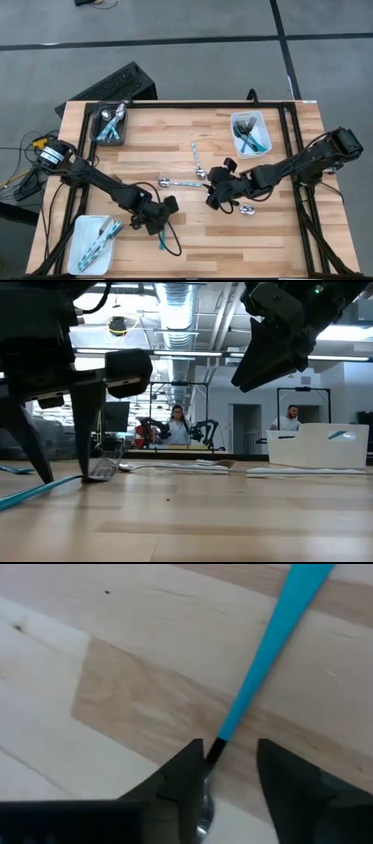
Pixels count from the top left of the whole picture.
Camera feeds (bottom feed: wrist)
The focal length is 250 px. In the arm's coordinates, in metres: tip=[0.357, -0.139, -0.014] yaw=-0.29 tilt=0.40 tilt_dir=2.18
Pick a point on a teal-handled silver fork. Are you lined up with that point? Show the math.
Teal-handled silver fork: pixel (269, 649)
Where the gripper would land: (231, 750)
Error right in the picture ≈ 0.016 m
Error up in the picture ≈ 0.041 m
Picture right, in the arm's axes = (cos(yaw), sin(yaw)) = (cos(-0.29), sin(-0.29)) = (0.958, -0.286)
Picture up, in the arm's axes = (-sin(yaw), cos(yaw)) = (0.286, 0.958)
Move = error right · picture right + error up · picture up = 0.016 · (0.958, -0.286) + 0.041 · (0.286, 0.958) = (0.027, 0.035) m
Goal = tip + move = (0.357, -0.139) + (0.027, 0.035) = (0.384, -0.104) m
Distance to move = √(0.027² + 0.035²) = 0.044 m
Lined up (within 0.02 m)? 0.044 ≥ 0.02, so no
